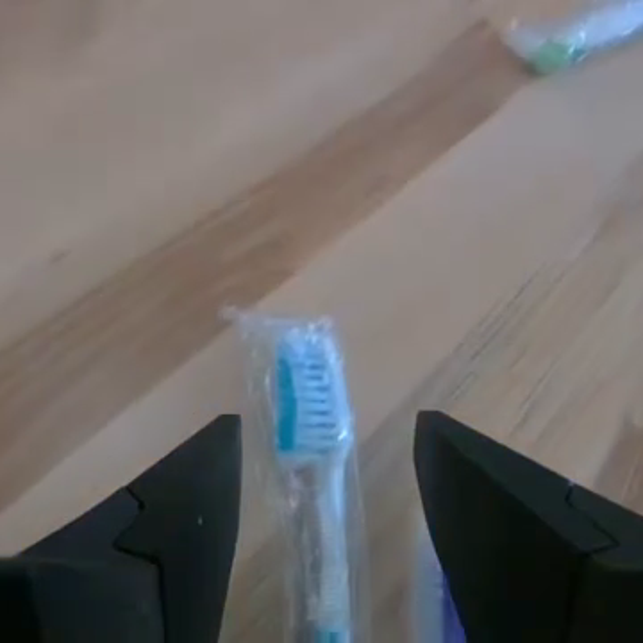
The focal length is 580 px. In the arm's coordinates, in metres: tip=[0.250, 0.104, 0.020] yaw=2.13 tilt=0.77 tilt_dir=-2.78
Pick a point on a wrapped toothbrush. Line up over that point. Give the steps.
Wrapped toothbrush: pixel (306, 402)
Spot straight below the gripper: (306, 453)
Error right in the picture ≈ 0.000 m
Error up in the picture ≈ 0.011 m
Picture right, in the arm's axes = (cos(yaw), sin(yaw)) = (cos(2.13), sin(2.13)) = (-0.531, 0.848)
Picture up, in the arm's axes = (-sin(yaw), cos(yaw)) = (-0.848, -0.531)
Move = error right × picture right + error up × picture up = 0.000 × (-0.531, 0.848) + 0.011 × (-0.848, -0.531) = (-0.009, -0.006) m
New position = tip + move = (0.250, 0.104) + (-0.009, -0.006) = (0.241, 0.098) m
Distance to move = √((-0.009)² + (-0.006)²) = 0.011 m
Lined up already (within 0.02 m)? 0.011 < 0.02, so yes
